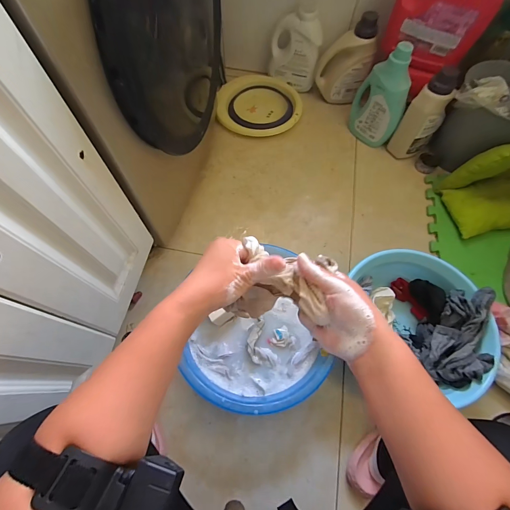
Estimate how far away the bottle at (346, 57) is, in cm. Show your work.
Endpoints: (375, 11), (324, 100)
Actual size: about 35.4 cm
Size in the image = sqrt((375 - 324)^2 + (100 - 11)^2) = 103 px
Focal length: about 290 px
Distance from the camera = focal length * actual size / size in the image = 290 * 35.4 / 103 = 99.7 cm
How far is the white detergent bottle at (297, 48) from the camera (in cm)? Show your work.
Endpoints: (311, 4), (292, 87)
Actual size: about 30.2 cm
Size in the image = sqrt((311 - 292)^2 + (87 - 4)^2) = 85 px
Distance from the camera = focal length * actual size / size in the image = 290 * 30.2 / 85 = 103.0 cm
